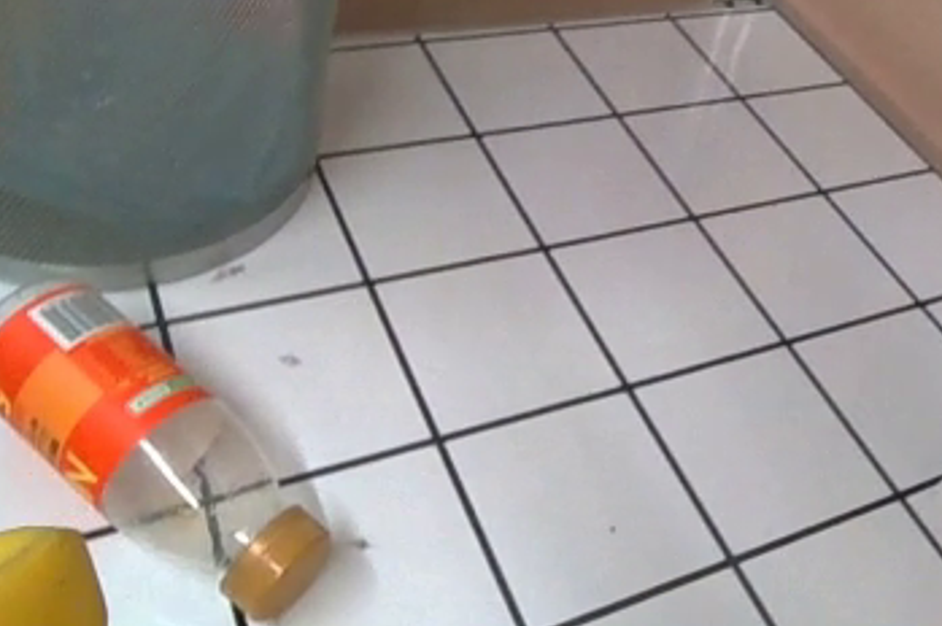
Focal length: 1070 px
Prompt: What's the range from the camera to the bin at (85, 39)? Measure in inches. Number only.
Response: 16.3

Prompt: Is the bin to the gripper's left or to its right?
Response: left

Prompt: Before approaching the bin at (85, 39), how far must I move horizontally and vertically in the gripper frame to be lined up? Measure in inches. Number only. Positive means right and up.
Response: [-7.9, -2.5]

